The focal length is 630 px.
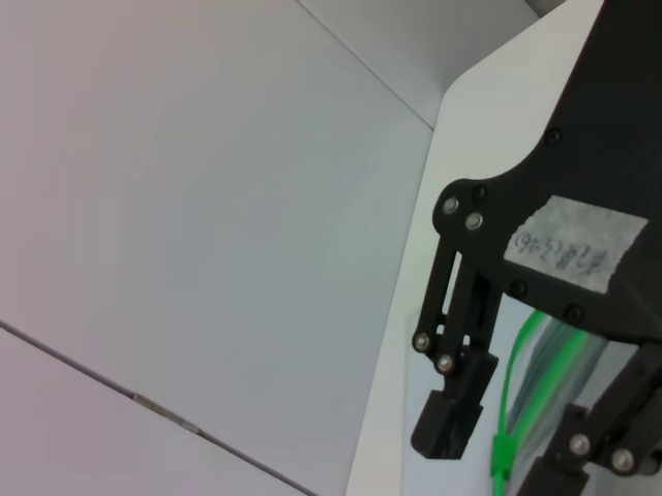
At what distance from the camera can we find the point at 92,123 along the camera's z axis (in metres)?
0.41

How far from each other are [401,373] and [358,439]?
2.29 inches

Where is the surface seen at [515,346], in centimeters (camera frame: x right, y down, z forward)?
(11.5, 5.8, 38.2)

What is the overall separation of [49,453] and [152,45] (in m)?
0.28

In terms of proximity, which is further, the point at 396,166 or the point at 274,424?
the point at 396,166

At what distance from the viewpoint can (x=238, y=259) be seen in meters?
0.45

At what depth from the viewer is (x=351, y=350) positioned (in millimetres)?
490

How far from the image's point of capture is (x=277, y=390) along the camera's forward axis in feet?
1.43

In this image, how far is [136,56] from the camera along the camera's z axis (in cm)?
44.3

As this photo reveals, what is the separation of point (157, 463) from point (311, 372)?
0.430ft

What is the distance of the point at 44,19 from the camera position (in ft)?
1.33

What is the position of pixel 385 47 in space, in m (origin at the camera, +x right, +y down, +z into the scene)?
(0.062, -0.209, 0.646)

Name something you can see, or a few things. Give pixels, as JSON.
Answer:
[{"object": "translucent green document bag", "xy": [559, 357]}, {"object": "zipper", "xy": [504, 454]}]

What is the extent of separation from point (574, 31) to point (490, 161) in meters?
0.13

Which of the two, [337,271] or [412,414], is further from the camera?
[337,271]

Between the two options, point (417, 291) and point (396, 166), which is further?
point (396, 166)

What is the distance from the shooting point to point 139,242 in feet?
1.31

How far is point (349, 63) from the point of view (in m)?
0.60
